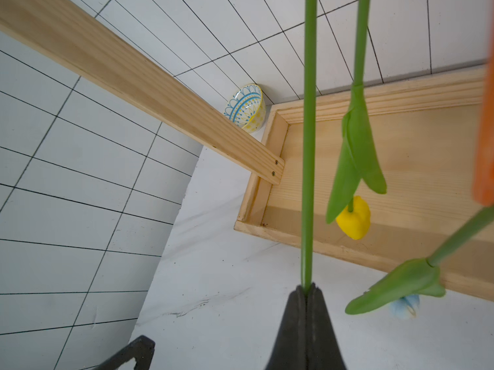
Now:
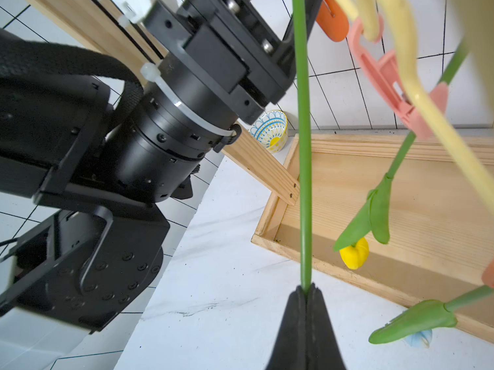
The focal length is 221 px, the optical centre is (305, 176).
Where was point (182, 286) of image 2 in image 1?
[173, 286]
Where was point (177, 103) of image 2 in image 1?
out of view
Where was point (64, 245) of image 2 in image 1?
out of view
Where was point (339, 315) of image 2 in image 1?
[336, 296]
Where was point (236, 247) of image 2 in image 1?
[223, 238]
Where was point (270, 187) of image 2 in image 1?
[249, 168]
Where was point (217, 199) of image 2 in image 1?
[200, 190]
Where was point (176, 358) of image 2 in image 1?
[173, 361]
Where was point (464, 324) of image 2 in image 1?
[476, 288]
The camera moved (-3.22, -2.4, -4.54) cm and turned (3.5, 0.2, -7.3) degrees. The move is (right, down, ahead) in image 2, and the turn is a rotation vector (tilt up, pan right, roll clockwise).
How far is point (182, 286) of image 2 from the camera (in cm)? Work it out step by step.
Same point in image 1: (173, 286)
Lens distortion: small, but non-square pixels can throw off triangulation
Depth ≈ 51.1 cm
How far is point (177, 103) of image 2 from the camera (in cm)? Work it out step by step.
Same point in image 1: out of view, so can't triangulate
Depth ≈ 12.9 cm
